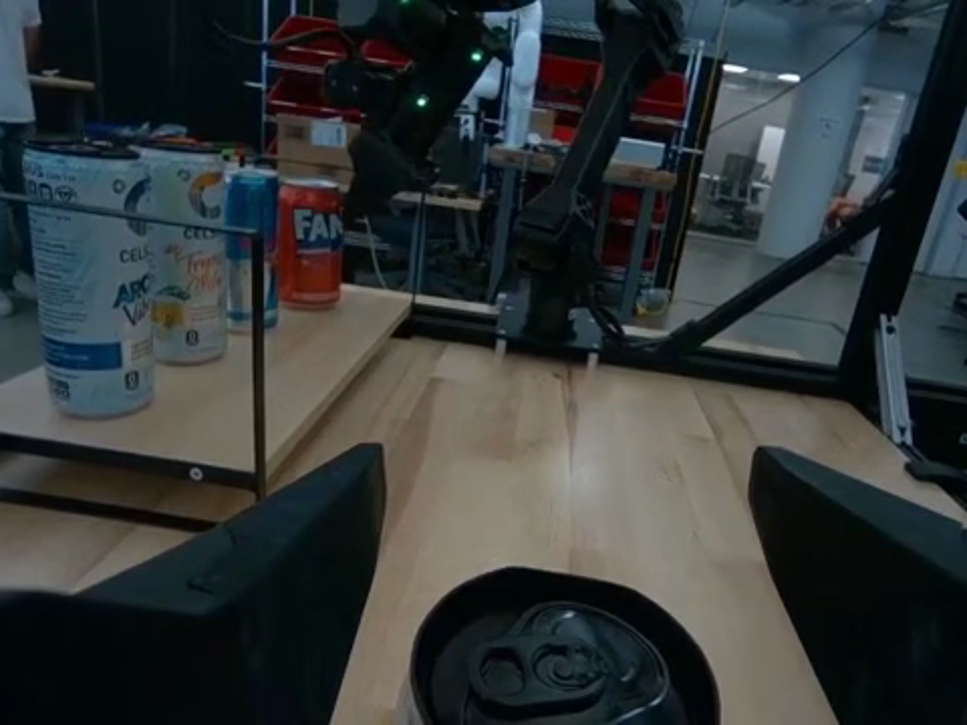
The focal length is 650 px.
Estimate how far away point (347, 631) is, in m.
0.088
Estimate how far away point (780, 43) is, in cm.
430.2
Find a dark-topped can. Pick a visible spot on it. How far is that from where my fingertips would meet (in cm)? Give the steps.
Where the fingertips would meet: pixel (586, 483), depth ≈ 11.0 cm
Dark-topped can: pixel (563, 655), depth ≈ 11.8 cm
Ahead = object depth − fingertip depth = 11.8 − 11.0 = 0.8 cm
Right of the fingertips ≈ -0.3 cm
Down from the fingertips ≈ 3.3 cm
Total distance = √(ahead² + right² + down²) = √(0.8² + (-0.3)² + 3.3²) = 3.4 cm
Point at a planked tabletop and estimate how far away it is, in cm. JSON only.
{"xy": [581, 444], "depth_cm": 55.7}
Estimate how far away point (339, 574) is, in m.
0.082
